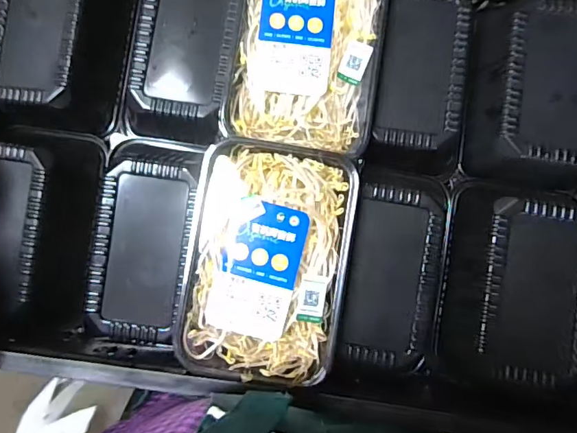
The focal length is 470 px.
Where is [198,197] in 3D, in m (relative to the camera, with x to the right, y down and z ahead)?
(-0.071, -0.015, 0.366)

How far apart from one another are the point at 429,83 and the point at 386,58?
4.2cm

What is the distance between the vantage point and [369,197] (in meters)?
0.387

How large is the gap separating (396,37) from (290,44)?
0.310 feet

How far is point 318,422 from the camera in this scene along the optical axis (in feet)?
0.973

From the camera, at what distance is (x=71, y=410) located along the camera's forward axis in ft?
4.181

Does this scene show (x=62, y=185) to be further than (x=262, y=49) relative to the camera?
Yes

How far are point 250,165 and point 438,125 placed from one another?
16.4cm

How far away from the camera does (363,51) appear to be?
15.30 inches

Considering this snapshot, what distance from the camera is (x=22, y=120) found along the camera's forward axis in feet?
1.347

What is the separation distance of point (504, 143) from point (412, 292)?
0.150 metres

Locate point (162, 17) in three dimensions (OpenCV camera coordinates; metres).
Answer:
(-0.107, -0.168, 0.379)

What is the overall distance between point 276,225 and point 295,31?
16.2 centimetres

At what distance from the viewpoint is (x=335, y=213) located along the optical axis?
38.0 cm

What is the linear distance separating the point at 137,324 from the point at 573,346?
346 millimetres

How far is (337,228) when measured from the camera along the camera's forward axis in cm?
37.7

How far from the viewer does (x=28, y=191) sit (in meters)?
0.373

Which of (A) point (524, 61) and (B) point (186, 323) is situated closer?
(B) point (186, 323)

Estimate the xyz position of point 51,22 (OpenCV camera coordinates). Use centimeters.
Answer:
(-20.4, -16.7, 38.3)

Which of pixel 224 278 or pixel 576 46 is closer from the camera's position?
pixel 224 278

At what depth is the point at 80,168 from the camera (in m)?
0.433
